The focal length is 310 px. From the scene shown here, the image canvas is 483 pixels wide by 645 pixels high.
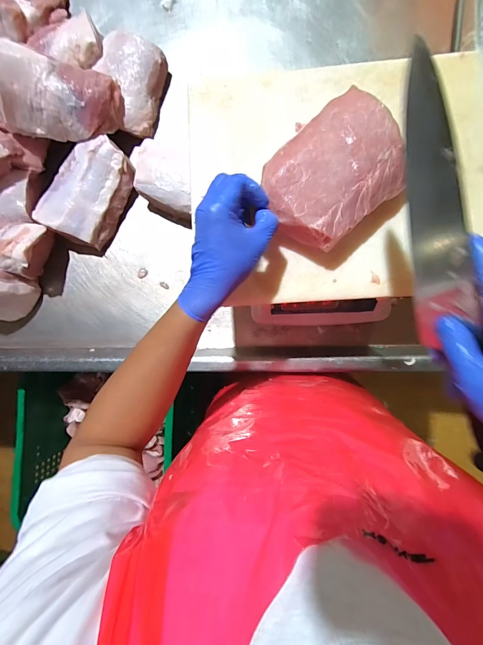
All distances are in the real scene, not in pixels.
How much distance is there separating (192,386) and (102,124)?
1.993ft

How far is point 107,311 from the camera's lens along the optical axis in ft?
1.969

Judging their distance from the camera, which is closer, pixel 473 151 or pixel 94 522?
pixel 94 522

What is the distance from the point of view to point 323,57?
57.6 cm

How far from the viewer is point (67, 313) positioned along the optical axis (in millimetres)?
605

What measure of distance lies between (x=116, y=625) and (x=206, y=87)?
0.522 m

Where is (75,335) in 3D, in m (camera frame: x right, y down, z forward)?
(-0.319, 0.026, 0.600)

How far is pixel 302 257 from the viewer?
0.401 m

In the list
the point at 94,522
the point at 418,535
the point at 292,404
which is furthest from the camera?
the point at 292,404

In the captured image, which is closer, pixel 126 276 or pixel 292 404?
pixel 292 404

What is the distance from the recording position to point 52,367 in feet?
1.893

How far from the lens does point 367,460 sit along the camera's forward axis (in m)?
0.263

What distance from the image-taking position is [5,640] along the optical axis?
159 millimetres

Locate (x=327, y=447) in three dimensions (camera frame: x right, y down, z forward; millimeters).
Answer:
(76, 111, 277)

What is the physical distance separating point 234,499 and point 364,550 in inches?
3.34

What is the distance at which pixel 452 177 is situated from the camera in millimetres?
247

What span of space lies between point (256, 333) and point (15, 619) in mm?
467

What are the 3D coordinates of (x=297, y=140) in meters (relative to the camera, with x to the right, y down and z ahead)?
(0.065, -0.212, 0.367)

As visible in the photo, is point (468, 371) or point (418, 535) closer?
point (418, 535)

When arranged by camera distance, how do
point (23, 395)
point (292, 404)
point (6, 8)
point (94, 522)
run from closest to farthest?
point (94, 522) < point (292, 404) < point (6, 8) < point (23, 395)

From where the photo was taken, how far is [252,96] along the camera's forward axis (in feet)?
1.335

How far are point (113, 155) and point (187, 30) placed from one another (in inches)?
11.47

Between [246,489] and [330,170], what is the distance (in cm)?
32.7
